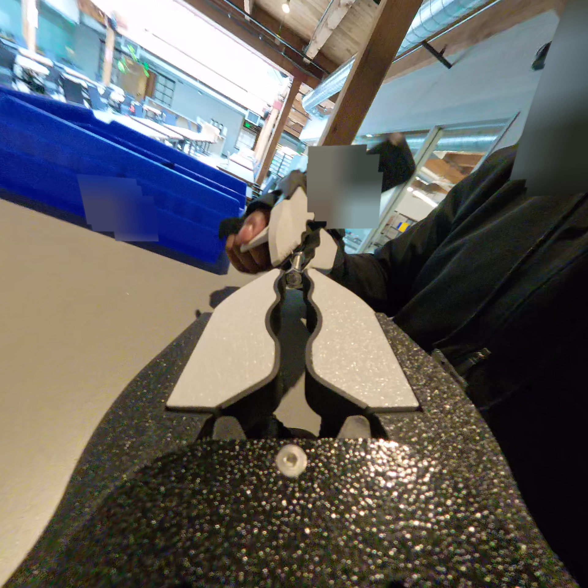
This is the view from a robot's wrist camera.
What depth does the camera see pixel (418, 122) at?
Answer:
299.1 cm
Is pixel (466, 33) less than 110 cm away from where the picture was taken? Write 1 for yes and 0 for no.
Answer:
0
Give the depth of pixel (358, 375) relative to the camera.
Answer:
7.2 cm
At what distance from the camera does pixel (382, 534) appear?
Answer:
4.1 cm
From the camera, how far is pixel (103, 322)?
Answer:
19.9 cm
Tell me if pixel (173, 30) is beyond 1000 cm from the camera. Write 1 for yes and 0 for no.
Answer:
0
